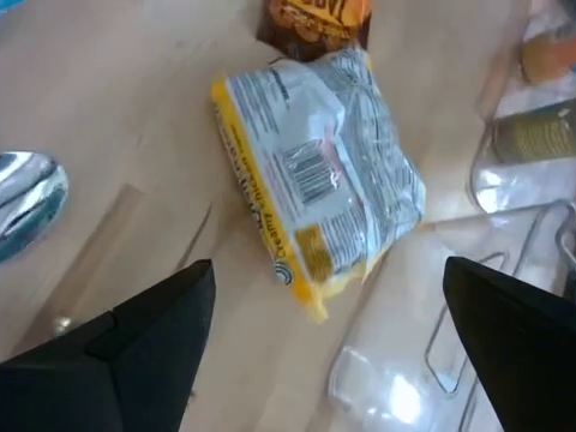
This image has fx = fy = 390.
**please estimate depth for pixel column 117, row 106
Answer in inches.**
7.7 inches from the camera.

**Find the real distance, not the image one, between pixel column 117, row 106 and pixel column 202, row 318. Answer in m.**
~0.142 metres

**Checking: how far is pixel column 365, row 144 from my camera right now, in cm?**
The camera is 21.8 centimetres from pixel column 365, row 144.

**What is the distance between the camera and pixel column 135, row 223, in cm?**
Close to 19.8 centimetres.

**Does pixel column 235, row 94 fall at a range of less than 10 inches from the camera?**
Yes.

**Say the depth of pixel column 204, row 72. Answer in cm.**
I'd say 21.7 centimetres.

